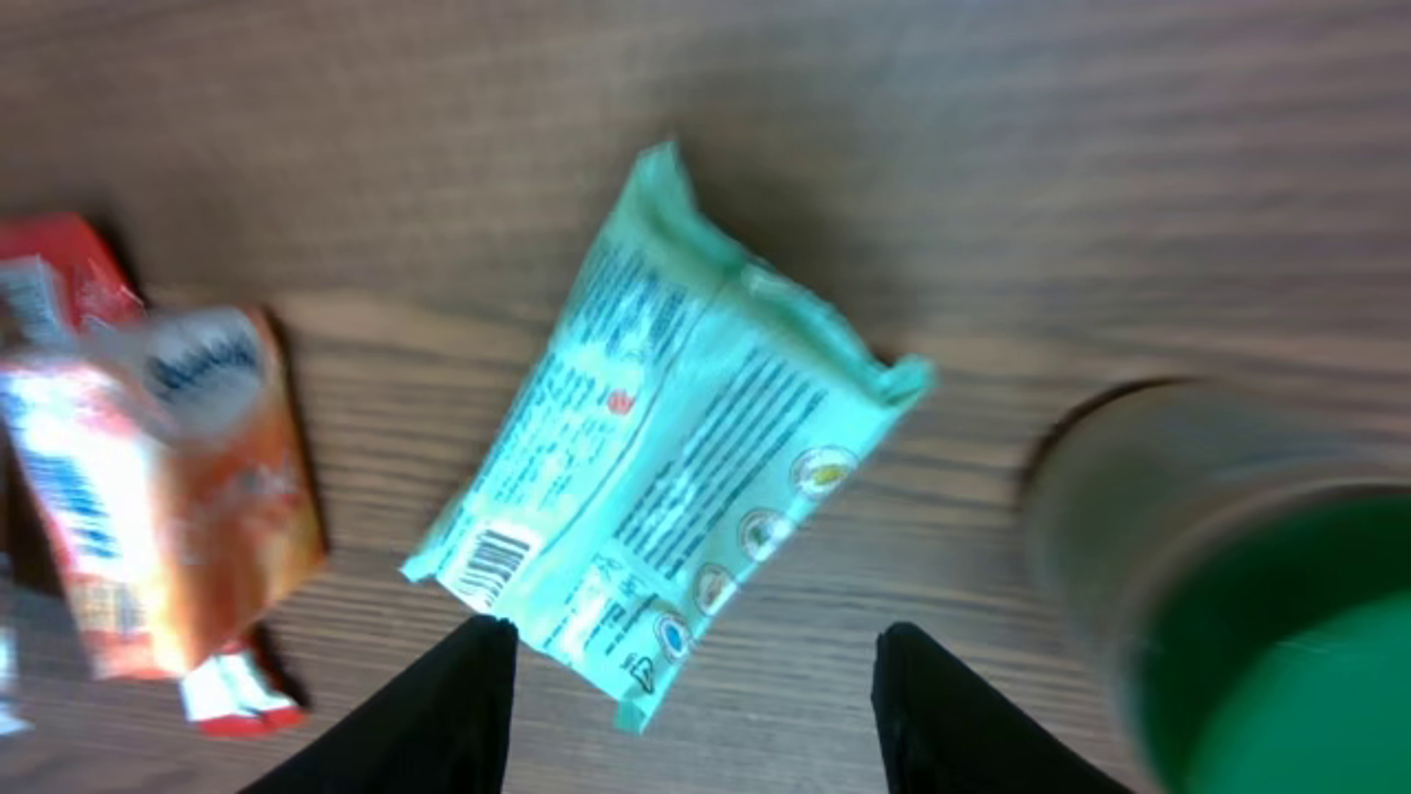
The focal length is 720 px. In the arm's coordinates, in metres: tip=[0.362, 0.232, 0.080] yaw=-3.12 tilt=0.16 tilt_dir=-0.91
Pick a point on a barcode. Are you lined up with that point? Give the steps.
Barcode: at (497, 559)
Where the gripper would land: (728, 473)
Error right in the picture ~ -0.057 m
Error up in the picture ~ -0.029 m
Picture right, in the arm's axes = (cos(yaw), sin(yaw)) = (cos(-3.12), sin(-3.12)) = (-1.000, -0.022)
Picture up, in the arm's axes = (-sin(yaw), cos(yaw)) = (0.022, -1.000)
Move = error right * picture right + error up * picture up = -0.057 * (-1.000, -0.022) + (-0.029) * (0.022, -1.000) = (0.056, 0.030) m
New position = tip + move = (0.362, 0.232) + (0.056, 0.030) = (0.418, 0.262) m
Distance to move = sqrt(0.056**2 + 0.030**2) = 0.064 m
Lined up (within 0.02 m)? 0.064 >= 0.02, so no
